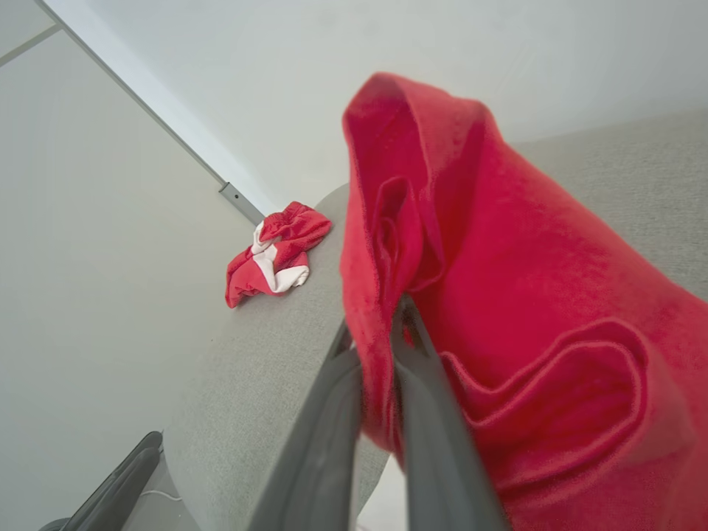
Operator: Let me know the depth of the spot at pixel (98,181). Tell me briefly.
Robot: 90.4 centimetres from the camera.
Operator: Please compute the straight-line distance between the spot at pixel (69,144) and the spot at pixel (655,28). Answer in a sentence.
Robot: It comes to 108.7 centimetres.
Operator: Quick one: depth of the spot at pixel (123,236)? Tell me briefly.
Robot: 94.7 centimetres from the camera.
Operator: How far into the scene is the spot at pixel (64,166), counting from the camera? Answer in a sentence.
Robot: Its depth is about 85.9 centimetres.
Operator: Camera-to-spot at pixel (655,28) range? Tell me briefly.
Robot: 32.7 centimetres from the camera.
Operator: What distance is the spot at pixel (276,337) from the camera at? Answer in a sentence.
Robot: It's roughly 41.1 centimetres from the lens.
